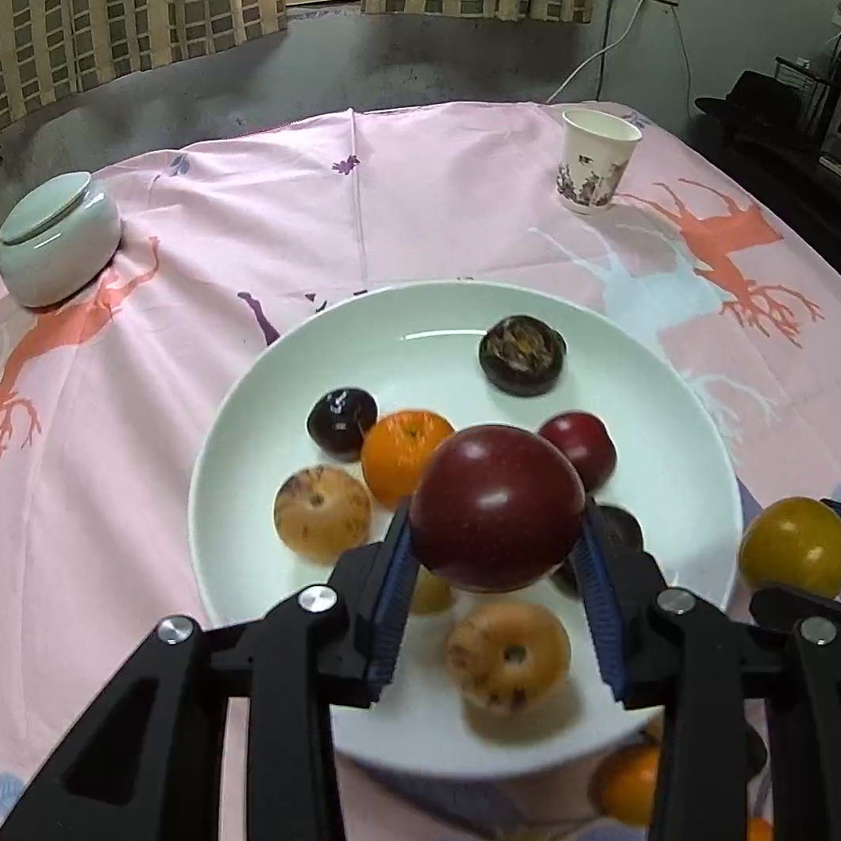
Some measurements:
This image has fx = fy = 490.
- Smaller in real life: the dark red plum or the paper cup?
- The dark red plum.
- From the camera's view, to reach the white plate @ (x=662, y=388), which way must the dark red plum travel horizontally?
- Right.
- Can you tell whether the paper cup is farther from the camera or closer to it than the white plate @ (x=662, y=388)?
- Farther.
- Hey, how would you shift the dark red plum @ (x=497, y=507) so it ends up where the paper cup @ (x=595, y=162) is? Use the camera's left/right, up/down and forward/back.
- Right 85 millimeters, up 213 millimeters and forward 283 millimeters.
- Compared with the white plate @ (x=662, y=388), is the paper cup down or up in the picture?
- Up.
